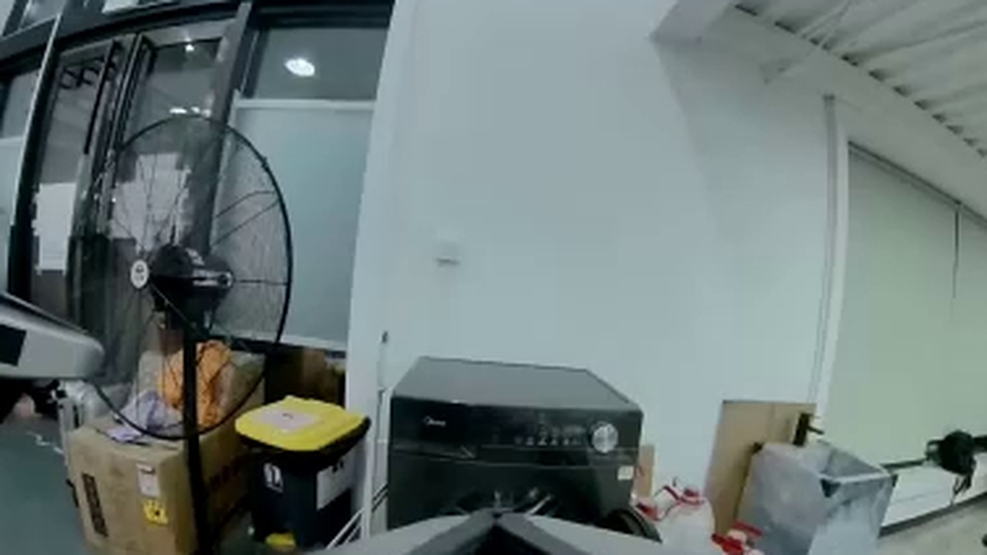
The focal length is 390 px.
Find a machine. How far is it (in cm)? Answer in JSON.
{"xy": [511, 428], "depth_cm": 83.7}
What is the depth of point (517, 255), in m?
1.542
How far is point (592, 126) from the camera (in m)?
1.512
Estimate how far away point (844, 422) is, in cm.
193.7
